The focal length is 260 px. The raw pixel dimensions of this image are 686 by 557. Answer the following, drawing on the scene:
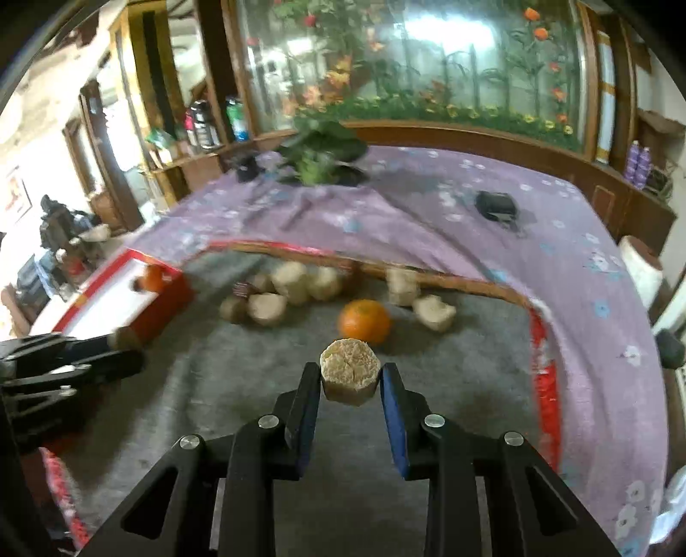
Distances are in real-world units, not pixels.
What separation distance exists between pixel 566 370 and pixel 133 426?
33.5cm

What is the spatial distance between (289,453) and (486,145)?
1.282 meters

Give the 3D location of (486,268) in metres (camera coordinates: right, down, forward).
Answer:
(0.134, -0.035, 0.224)

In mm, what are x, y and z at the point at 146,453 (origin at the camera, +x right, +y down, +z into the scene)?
(-148, 110, 131)

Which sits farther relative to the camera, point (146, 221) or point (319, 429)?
point (146, 221)

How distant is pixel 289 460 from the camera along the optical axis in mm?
66

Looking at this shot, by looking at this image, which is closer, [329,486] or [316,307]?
[329,486]

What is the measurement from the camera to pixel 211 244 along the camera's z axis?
0.311 metres

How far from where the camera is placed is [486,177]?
389mm

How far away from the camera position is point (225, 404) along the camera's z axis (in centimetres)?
16.0

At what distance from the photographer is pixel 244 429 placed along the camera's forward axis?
7.2 cm

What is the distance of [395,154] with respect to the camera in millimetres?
504

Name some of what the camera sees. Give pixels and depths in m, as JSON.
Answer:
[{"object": "pale cut fruit chunk", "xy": [350, 375], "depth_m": 0.114}]

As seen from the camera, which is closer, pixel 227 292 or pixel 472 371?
pixel 472 371

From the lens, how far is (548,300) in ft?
0.612

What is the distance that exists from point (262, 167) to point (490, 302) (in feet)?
1.803

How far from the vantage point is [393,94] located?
95.3 centimetres

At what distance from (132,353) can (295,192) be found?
362mm
